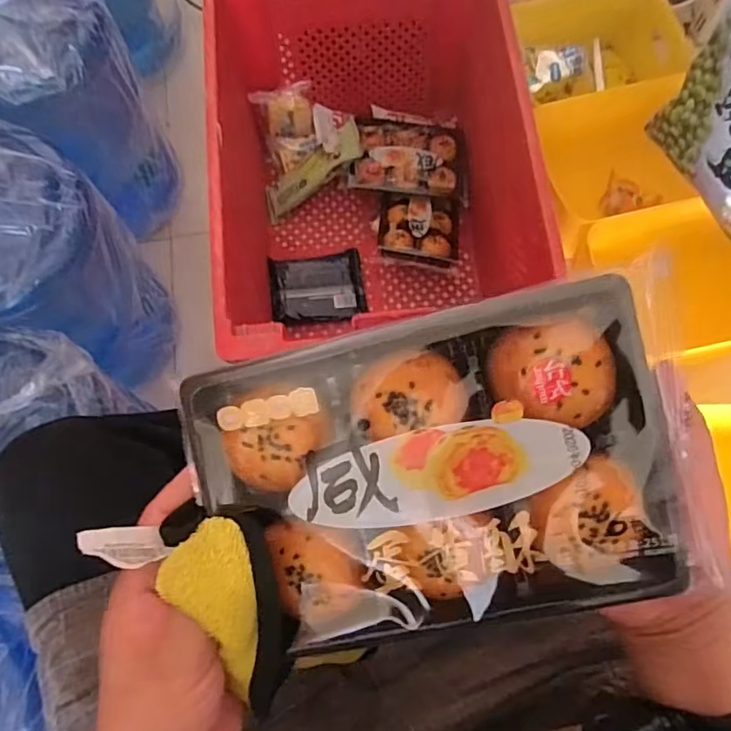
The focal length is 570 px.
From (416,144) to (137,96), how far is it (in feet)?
1.521

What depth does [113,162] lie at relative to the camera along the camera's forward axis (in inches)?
35.82

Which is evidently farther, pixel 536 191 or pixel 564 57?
pixel 564 57

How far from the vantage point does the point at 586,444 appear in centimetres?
23.2

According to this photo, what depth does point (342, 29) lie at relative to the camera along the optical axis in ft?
3.163

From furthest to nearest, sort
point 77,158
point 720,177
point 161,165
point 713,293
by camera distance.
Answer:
point 161,165 → point 713,293 → point 77,158 → point 720,177

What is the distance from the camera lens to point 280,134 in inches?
41.96

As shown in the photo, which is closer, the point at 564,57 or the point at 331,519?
the point at 331,519

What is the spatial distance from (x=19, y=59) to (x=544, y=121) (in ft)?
2.475

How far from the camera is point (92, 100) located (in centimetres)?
81.6

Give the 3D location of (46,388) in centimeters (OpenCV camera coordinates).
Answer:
(-33.0, 2.5, 59.4)

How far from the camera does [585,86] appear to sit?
96.2 centimetres

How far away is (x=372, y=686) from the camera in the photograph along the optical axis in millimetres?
390

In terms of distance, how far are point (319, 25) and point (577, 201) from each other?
0.493m

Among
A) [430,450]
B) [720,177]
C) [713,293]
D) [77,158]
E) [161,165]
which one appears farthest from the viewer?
[161,165]

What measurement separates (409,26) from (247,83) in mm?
281

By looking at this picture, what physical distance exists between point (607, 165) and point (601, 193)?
8.4cm

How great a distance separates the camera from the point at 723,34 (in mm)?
506

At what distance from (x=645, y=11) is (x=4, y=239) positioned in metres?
0.970

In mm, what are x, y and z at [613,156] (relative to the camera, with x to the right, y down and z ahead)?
(396, -332, 944)

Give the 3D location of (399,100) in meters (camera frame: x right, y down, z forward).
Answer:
(0.062, -0.485, 1.096)

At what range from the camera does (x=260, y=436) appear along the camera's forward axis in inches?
10.35

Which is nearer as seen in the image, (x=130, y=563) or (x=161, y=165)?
(x=130, y=563)
